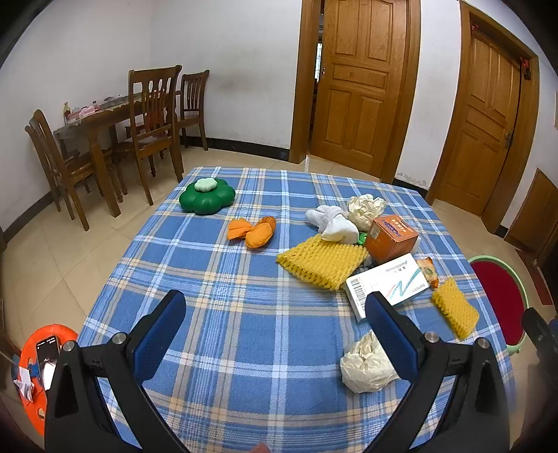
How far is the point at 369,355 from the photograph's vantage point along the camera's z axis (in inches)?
5.55

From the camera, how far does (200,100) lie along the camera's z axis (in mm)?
1833

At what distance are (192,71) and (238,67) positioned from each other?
60.2cm

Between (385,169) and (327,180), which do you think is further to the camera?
(385,169)

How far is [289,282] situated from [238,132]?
2.119 meters

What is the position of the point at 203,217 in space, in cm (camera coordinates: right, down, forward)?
(-11.5, -2.1, 32.8)

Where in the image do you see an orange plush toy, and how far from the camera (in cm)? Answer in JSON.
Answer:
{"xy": [253, 231], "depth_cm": 27.3}

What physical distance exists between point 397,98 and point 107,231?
2.466 m

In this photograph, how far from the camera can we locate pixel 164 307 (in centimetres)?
8.4

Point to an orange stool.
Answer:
(33, 345)

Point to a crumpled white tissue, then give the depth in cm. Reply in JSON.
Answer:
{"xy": [366, 362], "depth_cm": 13.5}

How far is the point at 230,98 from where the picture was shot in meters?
1.810

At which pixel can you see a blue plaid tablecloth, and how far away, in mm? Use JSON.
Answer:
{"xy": [244, 331], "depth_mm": 191}

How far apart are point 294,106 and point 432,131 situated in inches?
47.49

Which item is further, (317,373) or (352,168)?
(352,168)

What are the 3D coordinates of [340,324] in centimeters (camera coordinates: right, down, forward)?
(6.7, 9.7, 20.0)

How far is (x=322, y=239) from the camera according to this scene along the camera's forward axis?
0.279m

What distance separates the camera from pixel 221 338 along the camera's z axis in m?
0.183

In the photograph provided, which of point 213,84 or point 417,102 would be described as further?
point 213,84

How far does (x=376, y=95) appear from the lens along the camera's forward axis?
4.849ft

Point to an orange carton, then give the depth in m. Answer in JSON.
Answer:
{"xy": [390, 237], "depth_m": 0.215}

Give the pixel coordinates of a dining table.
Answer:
[96, 142]

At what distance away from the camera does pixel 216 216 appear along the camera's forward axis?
330 millimetres
